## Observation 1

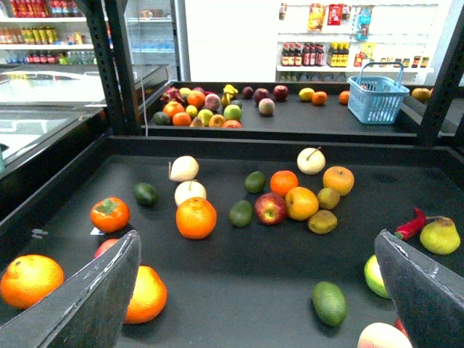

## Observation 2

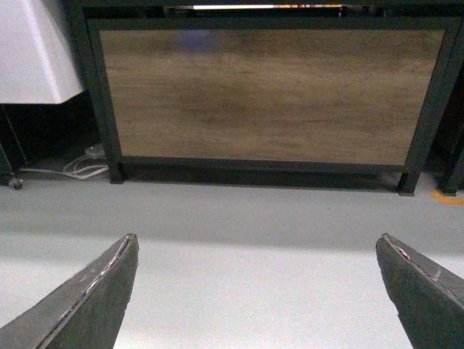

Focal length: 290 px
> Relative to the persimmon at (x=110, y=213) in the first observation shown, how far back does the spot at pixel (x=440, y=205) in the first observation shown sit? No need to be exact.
around 124 mm
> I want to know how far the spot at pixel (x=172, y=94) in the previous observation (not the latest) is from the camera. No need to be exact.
around 1510 mm
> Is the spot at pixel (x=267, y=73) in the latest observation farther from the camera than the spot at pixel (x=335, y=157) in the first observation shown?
no
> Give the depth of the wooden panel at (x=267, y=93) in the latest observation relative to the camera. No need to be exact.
around 890 mm
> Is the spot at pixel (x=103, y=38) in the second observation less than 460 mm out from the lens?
no
